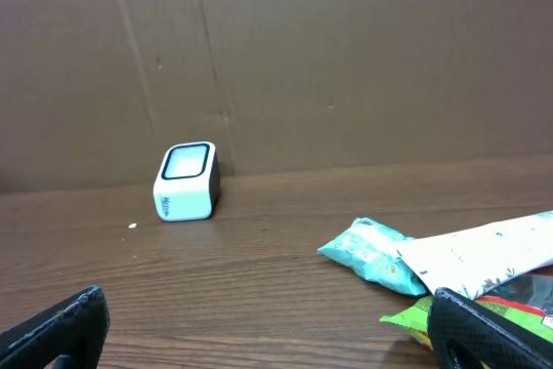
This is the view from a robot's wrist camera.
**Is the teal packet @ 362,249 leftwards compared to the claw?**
Nope.

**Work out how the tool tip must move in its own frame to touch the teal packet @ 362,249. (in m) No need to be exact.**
0.10 meters to the right / 0.14 meters down / 0.22 meters forward.

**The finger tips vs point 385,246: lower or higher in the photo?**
Lower.

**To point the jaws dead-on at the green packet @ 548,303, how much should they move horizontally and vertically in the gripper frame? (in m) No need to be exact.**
0.22 meters to the right / 0.12 meters down.

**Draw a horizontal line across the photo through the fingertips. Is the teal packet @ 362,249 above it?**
Yep.

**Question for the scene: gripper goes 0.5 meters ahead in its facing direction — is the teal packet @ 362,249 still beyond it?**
Nope.

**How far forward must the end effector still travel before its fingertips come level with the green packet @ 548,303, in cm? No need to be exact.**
Approx. 13 centimeters.

